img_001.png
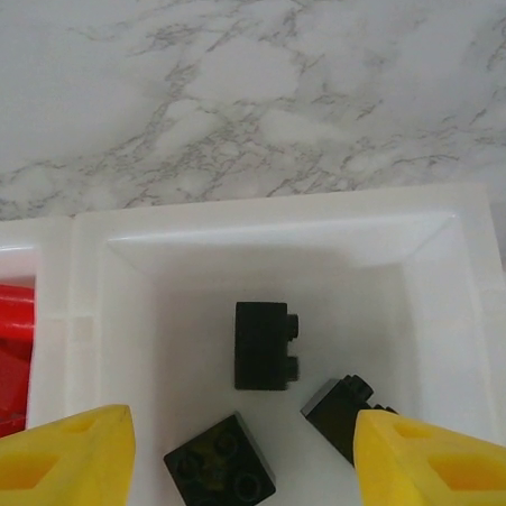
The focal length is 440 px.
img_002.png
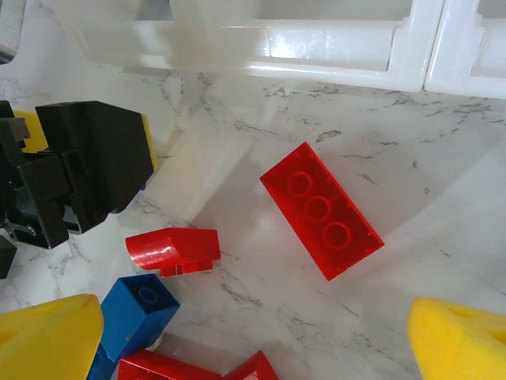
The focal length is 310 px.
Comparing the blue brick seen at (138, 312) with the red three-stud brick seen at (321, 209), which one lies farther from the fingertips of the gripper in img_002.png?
the blue brick
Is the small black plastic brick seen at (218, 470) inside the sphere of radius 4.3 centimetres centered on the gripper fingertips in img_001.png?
no
